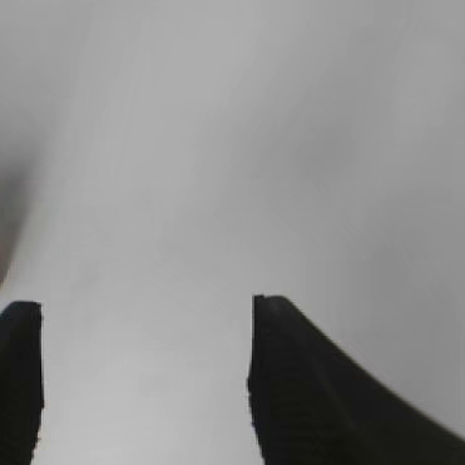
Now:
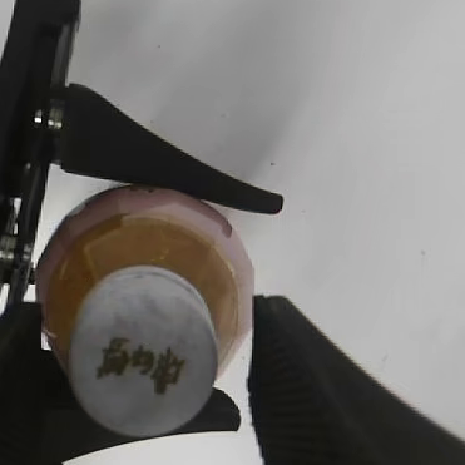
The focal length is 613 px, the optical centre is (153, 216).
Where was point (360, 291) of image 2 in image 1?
[118, 286]
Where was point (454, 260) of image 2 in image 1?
[181, 249]
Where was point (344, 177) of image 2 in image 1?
[88, 203]
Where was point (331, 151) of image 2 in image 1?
[75, 186]
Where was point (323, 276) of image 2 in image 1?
[89, 280]
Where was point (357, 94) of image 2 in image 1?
[85, 143]
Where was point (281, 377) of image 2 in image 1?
on the gripper
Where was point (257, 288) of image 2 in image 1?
[42, 299]
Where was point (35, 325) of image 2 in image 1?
on the gripper
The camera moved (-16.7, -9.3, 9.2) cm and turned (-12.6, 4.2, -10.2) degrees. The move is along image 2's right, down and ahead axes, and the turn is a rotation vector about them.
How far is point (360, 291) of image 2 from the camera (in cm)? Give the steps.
In image 1: (118, 286)
Lens distortion: small
With the camera's turn undone = (118, 286) rotated by (12.6, -4.2, 10.2) degrees = (73, 140)
Parallax in x = 73 - 360 = -287 px
Pixels from centre = 73 - 153 = -80 px
Depth = (focal length · move right - pixels from centre · move ahead) / parallax = (613 · (-16.7) - (-80) · 9.2) / (-287) = (-10237.1 - (-736)) / (-287) = -9501.1 / (-287) = 33.1 cm
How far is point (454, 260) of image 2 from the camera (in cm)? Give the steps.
In image 1: (181, 249)
Lens distortion: small
With the camera's turn undone = (181, 249) rotated by (12.6, -4.2, 10.2) degrees = (142, 114)
Parallax in x = 142 - 454 = -312 px
Pixels from centre = 142 - 153 = -11 px
Depth = (focal length · move right - pixels from centre · move ahead) / parallax = (613 · (-16.7) - (-11) · 9.2) / (-312) = (-10237.1 - (-101.2)) / (-312) = -10135.9 / (-312) = 32.5 cm
